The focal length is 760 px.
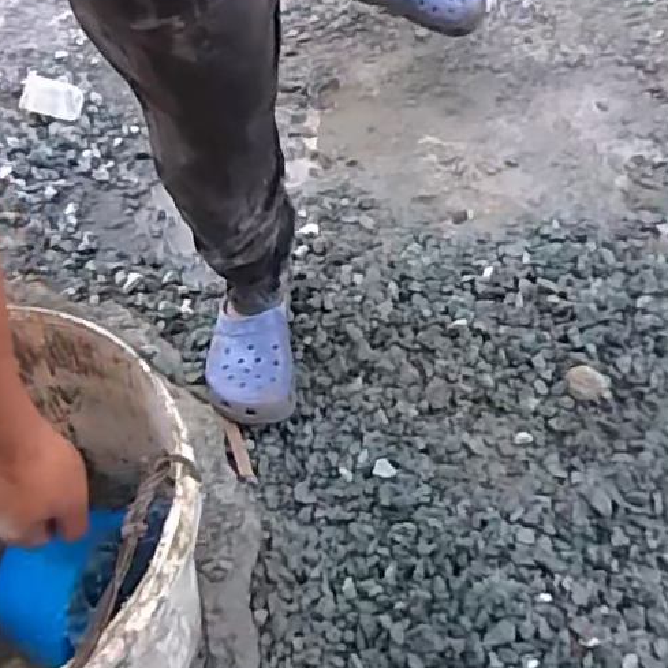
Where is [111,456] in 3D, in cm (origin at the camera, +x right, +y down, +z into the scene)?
(-22.6, 12.2, 75.6)

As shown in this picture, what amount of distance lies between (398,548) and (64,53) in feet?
3.41

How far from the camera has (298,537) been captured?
36.14 inches

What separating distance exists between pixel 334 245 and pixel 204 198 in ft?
1.49

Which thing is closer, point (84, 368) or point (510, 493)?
point (84, 368)

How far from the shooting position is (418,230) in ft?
3.93

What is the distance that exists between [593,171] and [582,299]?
308 mm

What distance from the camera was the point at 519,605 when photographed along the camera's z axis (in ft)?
2.62

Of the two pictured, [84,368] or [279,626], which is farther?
[279,626]

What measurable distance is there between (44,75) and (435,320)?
2.617ft

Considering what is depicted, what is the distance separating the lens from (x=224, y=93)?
0.64 meters

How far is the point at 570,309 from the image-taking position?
3.508ft

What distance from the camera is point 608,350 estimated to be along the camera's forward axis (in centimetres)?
97.3

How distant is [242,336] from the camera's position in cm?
103.4

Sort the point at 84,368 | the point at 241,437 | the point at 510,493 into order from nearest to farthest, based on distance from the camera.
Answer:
the point at 84,368, the point at 510,493, the point at 241,437

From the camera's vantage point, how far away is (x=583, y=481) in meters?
0.89

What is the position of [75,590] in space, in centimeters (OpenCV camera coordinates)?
(-22.2, 21.8, 64.5)

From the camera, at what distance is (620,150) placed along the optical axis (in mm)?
1295

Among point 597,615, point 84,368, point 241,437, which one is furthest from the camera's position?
point 241,437

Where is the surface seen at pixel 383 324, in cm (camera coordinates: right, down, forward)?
(6.6, -1.6, 107.7)

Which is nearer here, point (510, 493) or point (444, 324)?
point (510, 493)

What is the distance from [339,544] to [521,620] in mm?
217

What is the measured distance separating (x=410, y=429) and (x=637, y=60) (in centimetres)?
86.8
